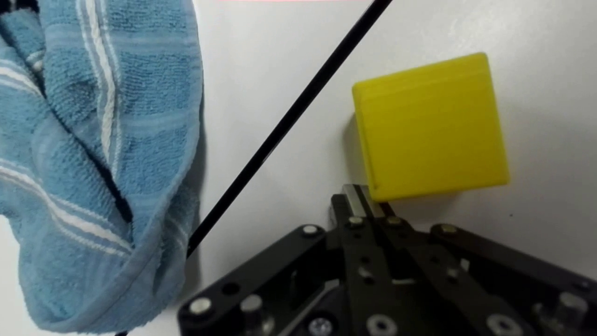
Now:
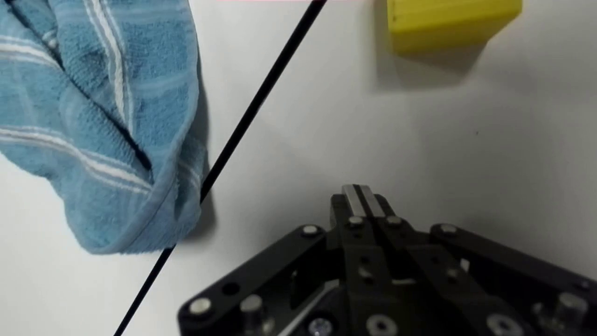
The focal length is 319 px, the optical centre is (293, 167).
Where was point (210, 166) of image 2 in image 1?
[200, 220]
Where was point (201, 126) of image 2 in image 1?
[196, 173]
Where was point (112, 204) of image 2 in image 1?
[78, 266]
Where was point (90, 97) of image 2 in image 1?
[72, 131]
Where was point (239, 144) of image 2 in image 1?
[238, 198]
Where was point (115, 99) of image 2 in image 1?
[101, 136]
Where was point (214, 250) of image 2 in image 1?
hidden
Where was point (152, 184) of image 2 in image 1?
[130, 243]
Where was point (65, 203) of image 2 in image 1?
[21, 251]
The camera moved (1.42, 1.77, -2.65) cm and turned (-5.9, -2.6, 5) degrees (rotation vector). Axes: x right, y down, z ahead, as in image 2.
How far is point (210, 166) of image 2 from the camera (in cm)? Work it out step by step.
Match in image 1: (200, 220)
Lens distortion: small
With the camera's turn undone = (200, 220) rotated by (5.9, 2.6, -5) degrees = (220, 193)
Disparity in y = 193 - 166 = 27 px
Pixels from centre = 193 - 167 = 26 px
Depth = (focal length * move down - pixels from centre * move ahead) / disparity = (319 * 1.77 - 26 * (-2.65)) / 27 = (564.63 - (-68.9)) / 27 = 633.53 / 27 = 23.5 cm
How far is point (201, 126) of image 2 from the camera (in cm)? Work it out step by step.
Match in image 1: (196, 173)
Lens distortion: small
With the camera's turn undone = (196, 173) rotated by (5.9, 2.6, -5) degrees = (211, 148)
Disparity in y = 148 - 126 = 22 px
Pixels from centre = 148 - 167 = -19 px
Depth = (focal length * move down - pixels from centre * move ahead) / disparity = (319 * 1.77 - (-19) * (-2.65)) / 22 = (564.63 - 50.35) / 22 = 514.28 / 22 = 23.4 cm
